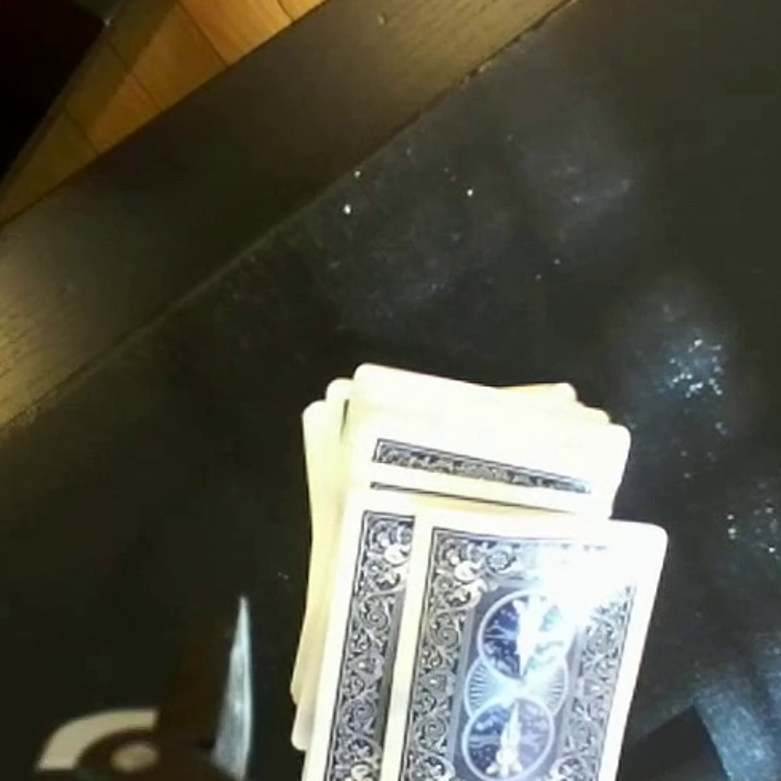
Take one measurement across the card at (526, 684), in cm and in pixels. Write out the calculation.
Real size ≈ 6.4 cm
Endpoints: (391, 668), (629, 697)
Size in pixels = √((629 − 391)² + (697 − 668)²) = 240 px
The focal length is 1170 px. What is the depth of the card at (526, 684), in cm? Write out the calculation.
Distance = focal length × real size / size in pixels = 1170 × 6.4 / 240 = 31.2 cm
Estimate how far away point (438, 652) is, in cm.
29.4
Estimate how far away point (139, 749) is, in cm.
11.4
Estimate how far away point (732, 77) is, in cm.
26.9
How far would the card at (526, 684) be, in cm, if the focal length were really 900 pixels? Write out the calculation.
Distance = focal length × real size / size in pixels = 900 × 6.4 / 240 = 24.0 cm
